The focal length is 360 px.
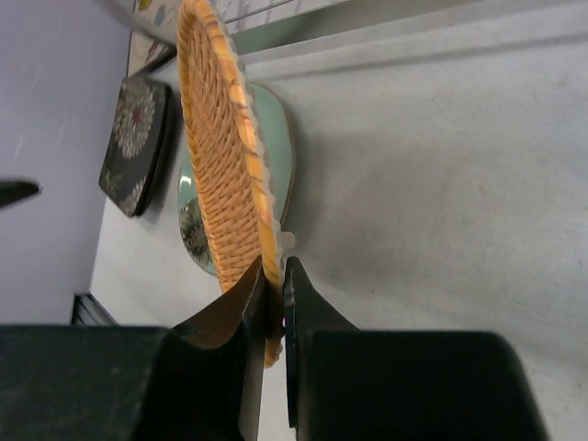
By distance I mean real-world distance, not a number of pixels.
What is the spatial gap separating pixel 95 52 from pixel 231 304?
0.77 m

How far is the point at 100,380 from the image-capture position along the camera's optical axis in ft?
0.10

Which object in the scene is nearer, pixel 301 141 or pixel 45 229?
pixel 301 141

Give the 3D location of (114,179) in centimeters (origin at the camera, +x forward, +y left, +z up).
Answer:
(59.7, 30.0, 7.7)

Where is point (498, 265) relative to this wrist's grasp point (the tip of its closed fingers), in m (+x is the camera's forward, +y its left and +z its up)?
(0.057, -0.124, -0.007)

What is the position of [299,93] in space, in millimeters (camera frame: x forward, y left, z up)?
(339, -5, 125)

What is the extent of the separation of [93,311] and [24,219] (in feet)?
0.69

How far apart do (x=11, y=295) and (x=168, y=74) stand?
1.651 ft

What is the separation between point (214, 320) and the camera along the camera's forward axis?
0.272 ft

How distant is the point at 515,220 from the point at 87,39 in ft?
2.53

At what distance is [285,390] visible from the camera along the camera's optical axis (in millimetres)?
312

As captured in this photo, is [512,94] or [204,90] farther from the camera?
[512,94]

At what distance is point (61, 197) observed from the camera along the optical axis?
686 millimetres

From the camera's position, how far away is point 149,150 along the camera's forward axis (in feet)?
1.66

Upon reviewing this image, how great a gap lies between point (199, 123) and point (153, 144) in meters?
0.30

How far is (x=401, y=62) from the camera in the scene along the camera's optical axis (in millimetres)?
265

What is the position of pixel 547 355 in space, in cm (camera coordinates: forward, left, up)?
(18.5, -13.2, -6.7)

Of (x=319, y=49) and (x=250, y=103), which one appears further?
(x=319, y=49)

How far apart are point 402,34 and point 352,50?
1.84 inches

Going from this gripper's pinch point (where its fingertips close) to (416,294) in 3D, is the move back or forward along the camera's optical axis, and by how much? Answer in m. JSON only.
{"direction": "forward", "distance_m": 0.089}

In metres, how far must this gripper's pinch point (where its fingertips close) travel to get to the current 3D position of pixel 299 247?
0.17

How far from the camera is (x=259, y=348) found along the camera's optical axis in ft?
0.39

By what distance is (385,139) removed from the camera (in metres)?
0.27

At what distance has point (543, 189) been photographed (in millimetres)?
194

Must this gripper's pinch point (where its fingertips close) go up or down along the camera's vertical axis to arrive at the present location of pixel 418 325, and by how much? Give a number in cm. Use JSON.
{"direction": "down", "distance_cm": 4.9}

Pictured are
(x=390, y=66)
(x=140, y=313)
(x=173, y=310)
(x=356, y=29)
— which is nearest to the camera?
(x=390, y=66)

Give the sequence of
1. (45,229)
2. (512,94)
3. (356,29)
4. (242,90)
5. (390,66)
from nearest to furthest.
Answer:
(242,90), (512,94), (390,66), (356,29), (45,229)
